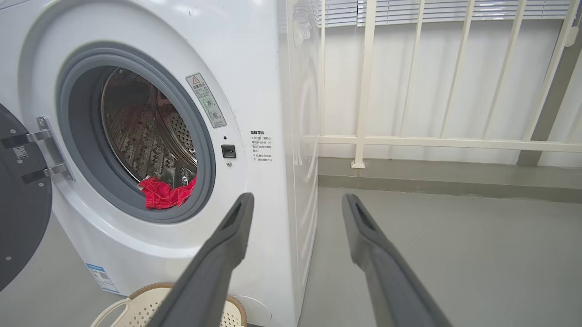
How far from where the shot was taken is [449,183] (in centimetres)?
107.5

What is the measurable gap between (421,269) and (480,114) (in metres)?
0.846

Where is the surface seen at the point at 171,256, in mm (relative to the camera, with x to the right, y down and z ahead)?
(-250, 201, 468)

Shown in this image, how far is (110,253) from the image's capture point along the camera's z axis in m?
0.519

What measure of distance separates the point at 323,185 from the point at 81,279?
3.265ft

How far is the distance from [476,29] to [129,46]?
4.132ft

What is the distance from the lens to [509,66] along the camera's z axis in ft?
2.912

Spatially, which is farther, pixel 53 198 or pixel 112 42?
pixel 53 198

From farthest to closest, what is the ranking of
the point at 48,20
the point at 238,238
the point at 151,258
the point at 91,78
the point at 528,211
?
the point at 528,211
the point at 151,258
the point at 91,78
the point at 48,20
the point at 238,238

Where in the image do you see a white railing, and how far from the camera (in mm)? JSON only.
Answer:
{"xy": [432, 140], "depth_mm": 1074}

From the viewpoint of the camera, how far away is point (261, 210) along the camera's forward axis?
0.368 metres

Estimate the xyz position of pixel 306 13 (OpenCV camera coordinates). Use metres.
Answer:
(0.032, -0.274, 0.403)

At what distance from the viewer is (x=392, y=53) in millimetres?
1026

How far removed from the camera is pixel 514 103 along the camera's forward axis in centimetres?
96.4

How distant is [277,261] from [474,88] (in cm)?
118.6

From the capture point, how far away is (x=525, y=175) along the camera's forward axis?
106.5 centimetres

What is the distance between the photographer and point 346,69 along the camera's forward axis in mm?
1074

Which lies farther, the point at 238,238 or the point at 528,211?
the point at 528,211
